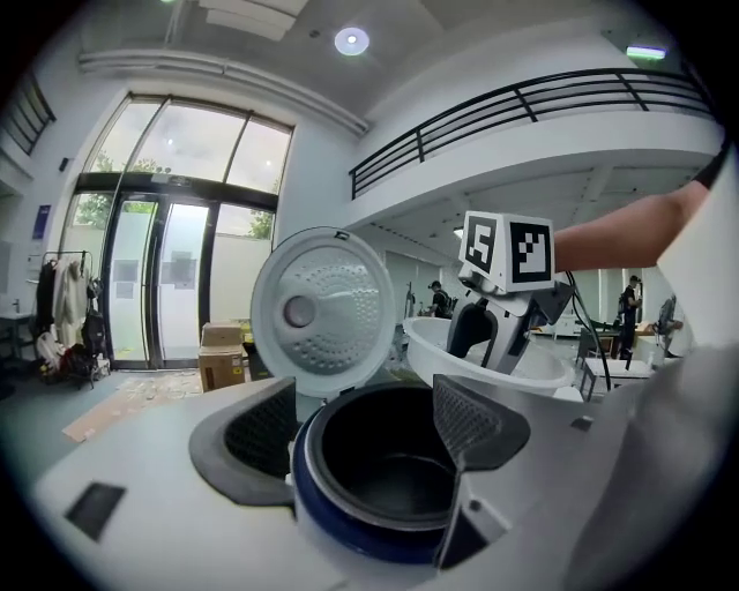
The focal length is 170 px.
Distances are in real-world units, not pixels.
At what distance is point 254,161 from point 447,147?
345.9cm

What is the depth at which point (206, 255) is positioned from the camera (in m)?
2.14

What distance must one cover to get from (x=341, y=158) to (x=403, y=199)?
250.4 centimetres

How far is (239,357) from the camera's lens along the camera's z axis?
66.64 inches

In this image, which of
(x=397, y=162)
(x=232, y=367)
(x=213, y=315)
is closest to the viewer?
(x=232, y=367)

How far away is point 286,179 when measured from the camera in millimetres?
2817

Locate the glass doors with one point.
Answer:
(162, 277)

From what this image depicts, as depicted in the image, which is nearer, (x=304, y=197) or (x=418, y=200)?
(x=418, y=200)

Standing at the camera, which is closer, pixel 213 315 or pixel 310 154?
pixel 213 315

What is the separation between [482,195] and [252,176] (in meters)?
4.12

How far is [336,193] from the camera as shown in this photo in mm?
3585

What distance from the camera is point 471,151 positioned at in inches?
65.47

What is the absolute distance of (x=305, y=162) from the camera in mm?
3045

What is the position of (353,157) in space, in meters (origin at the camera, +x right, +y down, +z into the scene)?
(-0.363, -3.535, 3.882)

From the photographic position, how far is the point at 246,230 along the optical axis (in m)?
2.60

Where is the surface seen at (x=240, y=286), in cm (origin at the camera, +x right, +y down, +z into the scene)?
(-211.6, -11.0, 255.2)

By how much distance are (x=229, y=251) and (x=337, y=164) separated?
10.032 ft

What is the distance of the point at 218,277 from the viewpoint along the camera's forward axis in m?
2.30
